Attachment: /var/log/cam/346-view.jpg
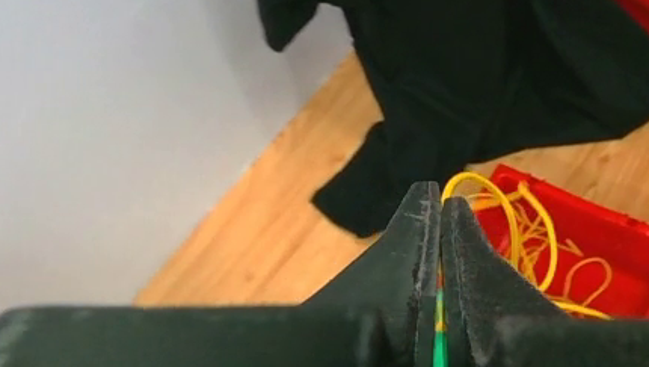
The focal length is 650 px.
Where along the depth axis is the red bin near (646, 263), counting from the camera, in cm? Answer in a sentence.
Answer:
The range from the camera to the red bin near (646, 263) is 50 centimeters.
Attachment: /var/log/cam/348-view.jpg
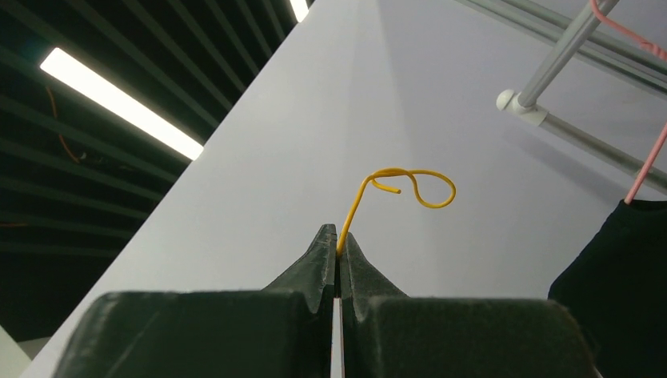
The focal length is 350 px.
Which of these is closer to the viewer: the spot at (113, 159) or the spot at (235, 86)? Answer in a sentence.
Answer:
Checking the spot at (113, 159) against the spot at (235, 86), the one with less depth is the spot at (113, 159).
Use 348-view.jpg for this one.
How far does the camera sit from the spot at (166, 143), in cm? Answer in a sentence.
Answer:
The range from the camera to the spot at (166, 143) is 206 centimeters.
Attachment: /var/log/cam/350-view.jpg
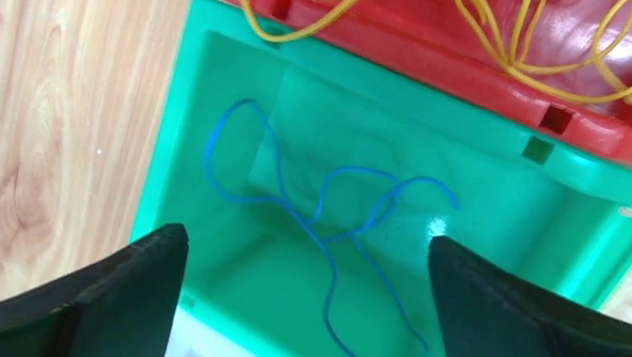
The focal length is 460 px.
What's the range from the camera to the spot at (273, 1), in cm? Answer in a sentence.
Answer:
The z-distance from the camera to the spot at (273, 1) is 15 centimeters.
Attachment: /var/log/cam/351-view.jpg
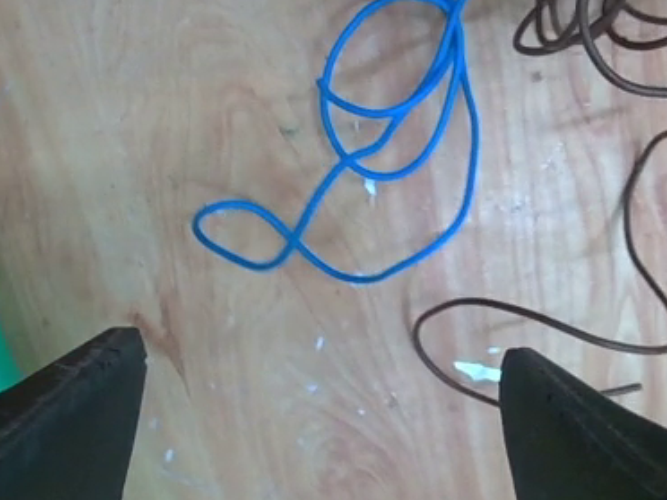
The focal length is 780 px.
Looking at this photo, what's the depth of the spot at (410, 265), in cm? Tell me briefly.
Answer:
The depth at the spot at (410, 265) is 21 centimeters.
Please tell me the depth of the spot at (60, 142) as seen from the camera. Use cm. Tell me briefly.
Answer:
The depth of the spot at (60, 142) is 19 centimeters.
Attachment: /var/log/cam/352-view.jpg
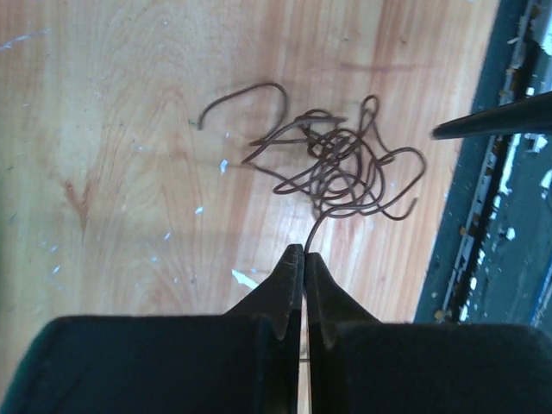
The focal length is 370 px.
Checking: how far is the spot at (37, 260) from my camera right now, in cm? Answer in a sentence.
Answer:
From the viewpoint of this photo, the spot at (37, 260) is 19 centimeters away.
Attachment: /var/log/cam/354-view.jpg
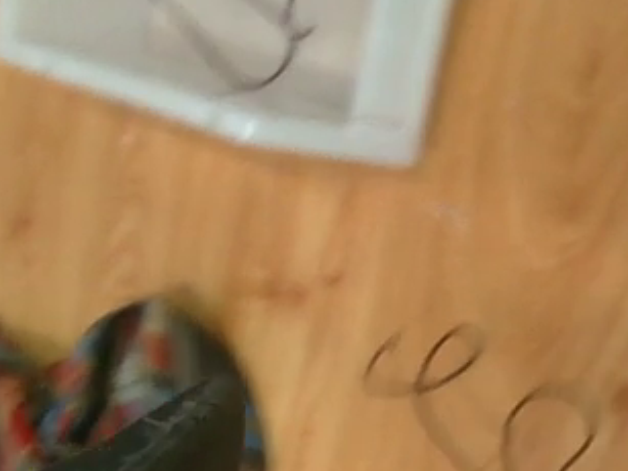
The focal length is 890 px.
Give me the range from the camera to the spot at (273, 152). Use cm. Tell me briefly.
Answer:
The depth of the spot at (273, 152) is 42 centimeters.
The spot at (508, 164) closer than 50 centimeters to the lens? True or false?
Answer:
True
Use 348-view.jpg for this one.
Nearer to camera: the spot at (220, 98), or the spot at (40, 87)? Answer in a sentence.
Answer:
Checking the spot at (220, 98) against the spot at (40, 87), the one with less depth is the spot at (40, 87).
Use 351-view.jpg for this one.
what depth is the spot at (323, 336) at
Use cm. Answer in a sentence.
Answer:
Seen from the camera, the spot at (323, 336) lies at a depth of 22 centimeters.
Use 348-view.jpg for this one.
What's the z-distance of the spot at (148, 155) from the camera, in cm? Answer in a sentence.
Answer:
The distance from the camera to the spot at (148, 155) is 206 centimeters.
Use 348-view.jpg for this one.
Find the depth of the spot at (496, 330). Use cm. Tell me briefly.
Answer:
The spot at (496, 330) sits 3 centimeters from the camera.
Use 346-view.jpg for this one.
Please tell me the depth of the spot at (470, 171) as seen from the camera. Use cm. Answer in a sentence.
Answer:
By my estimate, the spot at (470, 171) is 63 centimeters from the camera.
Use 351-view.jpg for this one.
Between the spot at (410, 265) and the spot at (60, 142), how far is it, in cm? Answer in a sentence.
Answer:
The real-world distance between the spot at (60, 142) and the spot at (410, 265) is approximately 10 centimeters.
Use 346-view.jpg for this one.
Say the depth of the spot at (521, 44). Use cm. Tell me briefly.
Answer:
The depth at the spot at (521, 44) is 62 centimeters.
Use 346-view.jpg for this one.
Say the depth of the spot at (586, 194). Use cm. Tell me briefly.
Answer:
The depth at the spot at (586, 194) is 58 centimeters.
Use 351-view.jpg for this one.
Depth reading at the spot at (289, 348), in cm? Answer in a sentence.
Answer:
The camera sees the spot at (289, 348) at a depth of 22 centimeters.
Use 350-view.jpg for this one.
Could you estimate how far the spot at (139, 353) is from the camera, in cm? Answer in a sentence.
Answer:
The spot at (139, 353) lies at roughly 11 centimeters from the camera.
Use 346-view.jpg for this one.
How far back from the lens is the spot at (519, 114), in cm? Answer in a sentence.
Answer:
Seen from the camera, the spot at (519, 114) lies at a depth of 63 centimeters.
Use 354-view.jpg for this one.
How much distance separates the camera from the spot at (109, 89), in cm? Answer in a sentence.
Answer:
Looking through the camera, the spot at (109, 89) is about 36 centimeters away.
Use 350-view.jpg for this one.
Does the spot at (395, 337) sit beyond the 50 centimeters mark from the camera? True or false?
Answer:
False
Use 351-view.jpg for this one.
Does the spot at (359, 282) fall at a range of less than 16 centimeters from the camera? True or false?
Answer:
False
